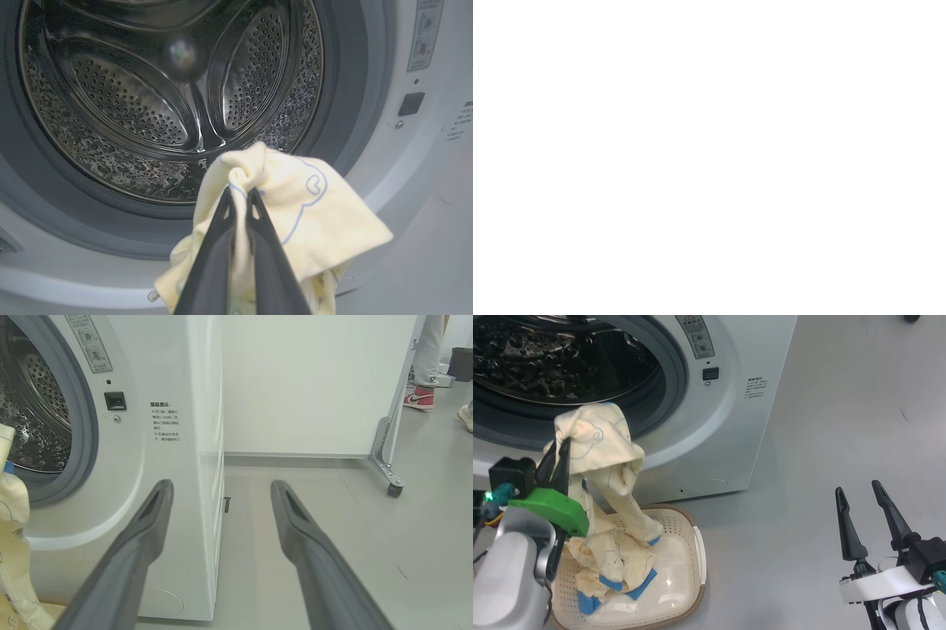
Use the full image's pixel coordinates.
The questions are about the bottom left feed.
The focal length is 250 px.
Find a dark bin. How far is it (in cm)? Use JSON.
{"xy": [466, 364], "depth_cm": 215.5}
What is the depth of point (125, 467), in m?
0.342
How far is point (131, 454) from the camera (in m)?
0.331
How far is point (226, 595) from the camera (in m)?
0.590
